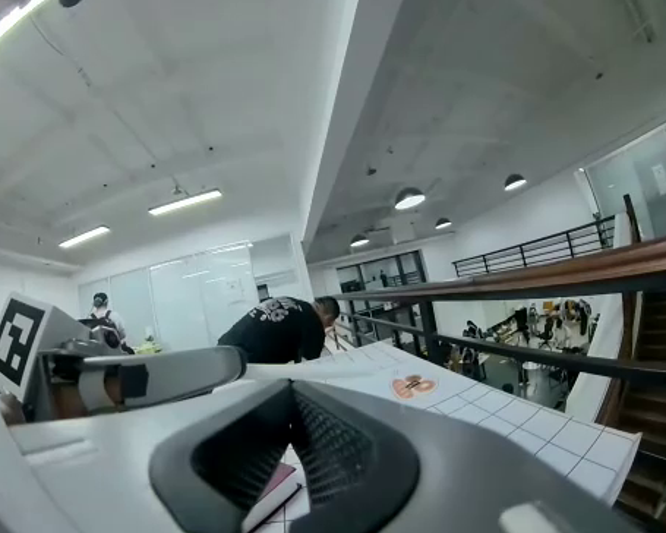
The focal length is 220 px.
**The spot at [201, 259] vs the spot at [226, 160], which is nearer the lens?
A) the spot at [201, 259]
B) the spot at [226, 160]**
B) the spot at [226, 160]

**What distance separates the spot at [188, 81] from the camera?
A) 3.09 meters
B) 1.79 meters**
B) 1.79 meters

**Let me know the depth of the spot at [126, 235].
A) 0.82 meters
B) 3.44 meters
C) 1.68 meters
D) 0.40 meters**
B) 3.44 meters

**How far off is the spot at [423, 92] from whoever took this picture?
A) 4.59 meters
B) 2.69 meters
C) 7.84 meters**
B) 2.69 meters

